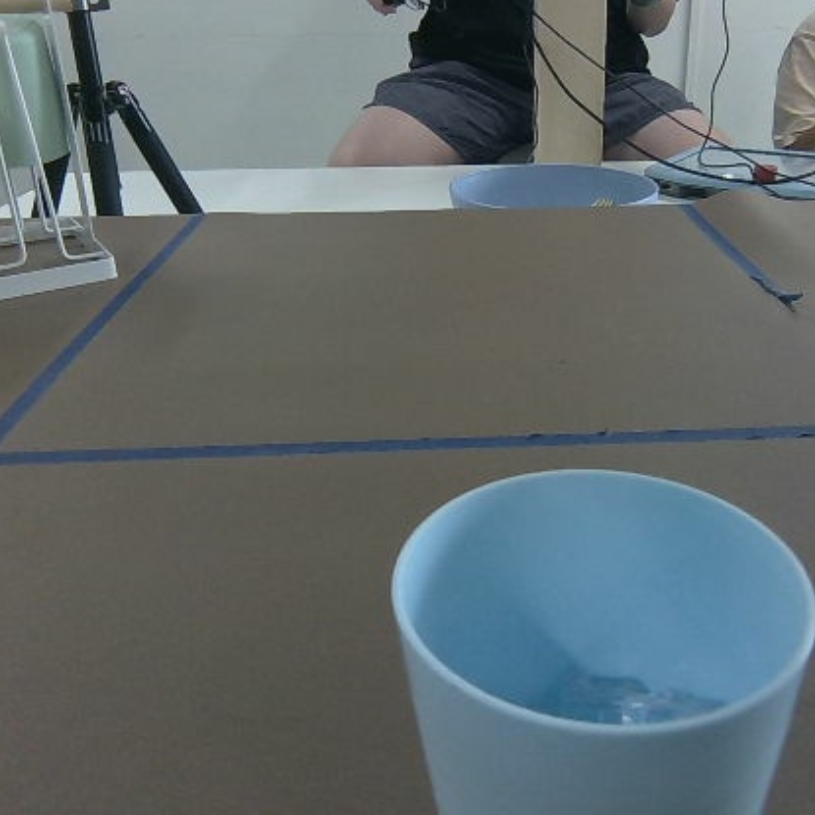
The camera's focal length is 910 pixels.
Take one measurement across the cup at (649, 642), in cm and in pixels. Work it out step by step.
Physical size ≈ 7.5 cm
Endpoints: (401, 642), (812, 642)
Apparent size = 812 − 401 = 411 px
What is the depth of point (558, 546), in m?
0.21
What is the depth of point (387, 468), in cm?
37.2
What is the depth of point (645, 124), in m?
1.53
